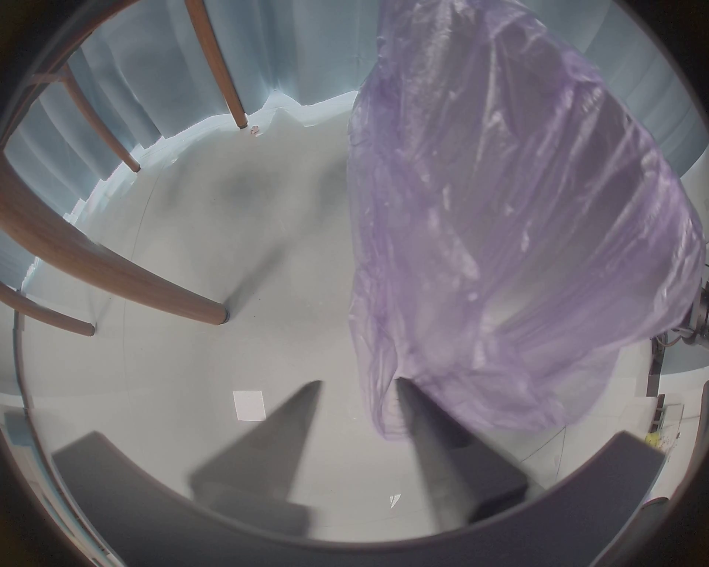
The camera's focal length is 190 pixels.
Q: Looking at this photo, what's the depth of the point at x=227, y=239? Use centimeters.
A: Roughly 25.8 centimeters from the viewpoint.
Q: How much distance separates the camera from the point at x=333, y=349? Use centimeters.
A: 22.9 centimeters from the camera.
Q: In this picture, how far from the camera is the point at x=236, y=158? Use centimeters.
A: 30.0 centimeters from the camera.
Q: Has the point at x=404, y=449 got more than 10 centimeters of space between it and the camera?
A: Yes.
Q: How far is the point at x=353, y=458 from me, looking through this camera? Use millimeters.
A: I'd say 189 millimeters.
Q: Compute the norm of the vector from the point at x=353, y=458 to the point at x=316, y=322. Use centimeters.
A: Just about 18.5 centimeters.
